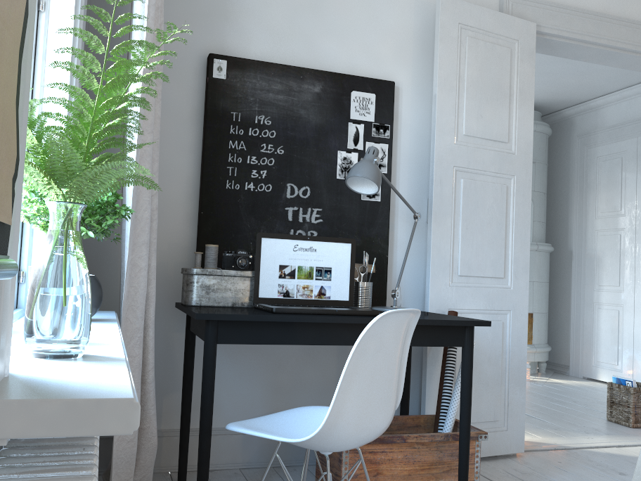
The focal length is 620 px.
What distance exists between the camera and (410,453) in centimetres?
253

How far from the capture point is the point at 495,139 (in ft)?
10.8

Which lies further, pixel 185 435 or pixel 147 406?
pixel 185 435

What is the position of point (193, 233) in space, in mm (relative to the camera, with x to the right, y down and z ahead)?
(-588, -34, 2872)

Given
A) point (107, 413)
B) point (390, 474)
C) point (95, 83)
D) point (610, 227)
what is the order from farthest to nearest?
point (610, 227) → point (390, 474) → point (95, 83) → point (107, 413)

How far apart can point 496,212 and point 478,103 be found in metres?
0.57

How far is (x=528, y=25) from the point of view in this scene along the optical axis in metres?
3.43

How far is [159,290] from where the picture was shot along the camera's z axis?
2.81 m

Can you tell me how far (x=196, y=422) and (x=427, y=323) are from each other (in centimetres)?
120

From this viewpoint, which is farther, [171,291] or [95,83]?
[171,291]

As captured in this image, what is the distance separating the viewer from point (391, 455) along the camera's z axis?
8.21ft

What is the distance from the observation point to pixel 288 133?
2983 mm

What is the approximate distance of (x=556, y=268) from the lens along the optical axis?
6.86 meters

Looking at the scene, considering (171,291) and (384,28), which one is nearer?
(171,291)

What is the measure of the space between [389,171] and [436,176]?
0.77ft

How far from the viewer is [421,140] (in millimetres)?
3282

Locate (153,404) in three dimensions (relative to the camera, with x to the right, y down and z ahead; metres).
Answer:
(-0.58, 0.57, 2.13)

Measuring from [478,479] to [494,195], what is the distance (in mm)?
1423

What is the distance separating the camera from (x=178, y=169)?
2.86 meters

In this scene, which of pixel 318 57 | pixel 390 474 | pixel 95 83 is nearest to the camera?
pixel 95 83

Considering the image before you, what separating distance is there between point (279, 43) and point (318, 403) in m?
1.77

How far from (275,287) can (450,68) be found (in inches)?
58.2

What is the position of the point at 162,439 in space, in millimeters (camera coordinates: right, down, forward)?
(-707, 889, 2775)
